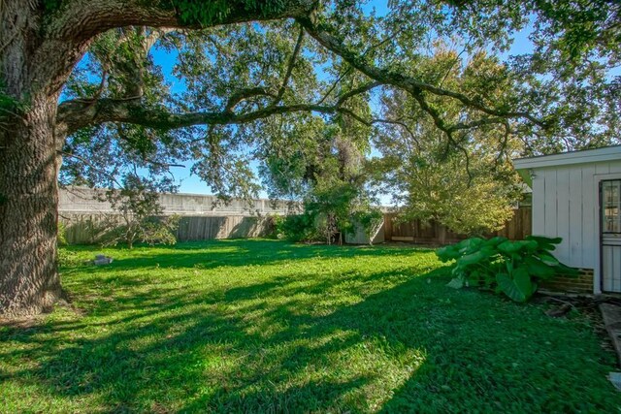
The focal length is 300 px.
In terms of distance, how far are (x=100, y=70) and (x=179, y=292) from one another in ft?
13.4

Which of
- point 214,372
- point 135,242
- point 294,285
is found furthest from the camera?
point 135,242

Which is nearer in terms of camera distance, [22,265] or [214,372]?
[214,372]

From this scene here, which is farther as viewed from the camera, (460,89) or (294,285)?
(460,89)

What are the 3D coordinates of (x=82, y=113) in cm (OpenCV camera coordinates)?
(-307, -126, 409)

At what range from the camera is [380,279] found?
5273 millimetres

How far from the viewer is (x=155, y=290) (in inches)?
187

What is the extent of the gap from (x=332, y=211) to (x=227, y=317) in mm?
9159

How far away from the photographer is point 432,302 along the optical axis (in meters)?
3.85

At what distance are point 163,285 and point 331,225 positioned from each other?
28.4 feet

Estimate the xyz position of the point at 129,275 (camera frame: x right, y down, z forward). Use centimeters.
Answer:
(-351, 133, 588)

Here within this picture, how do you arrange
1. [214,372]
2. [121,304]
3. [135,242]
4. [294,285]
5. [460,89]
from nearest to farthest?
[214,372]
[121,304]
[294,285]
[460,89]
[135,242]

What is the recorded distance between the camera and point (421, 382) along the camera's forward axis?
2.05 m

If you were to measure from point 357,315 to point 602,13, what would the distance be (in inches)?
190

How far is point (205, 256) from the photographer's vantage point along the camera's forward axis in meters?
8.69

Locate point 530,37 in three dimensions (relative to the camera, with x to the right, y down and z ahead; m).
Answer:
(3.79, -2.92, 5.22)

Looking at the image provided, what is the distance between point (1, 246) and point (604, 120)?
9.74 m

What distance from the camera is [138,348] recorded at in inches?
103

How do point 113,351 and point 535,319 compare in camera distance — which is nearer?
point 113,351

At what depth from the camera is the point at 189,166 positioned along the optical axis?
21.6 feet

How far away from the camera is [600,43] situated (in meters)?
4.96

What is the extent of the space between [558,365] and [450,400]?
1062 millimetres

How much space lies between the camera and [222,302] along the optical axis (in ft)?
13.2
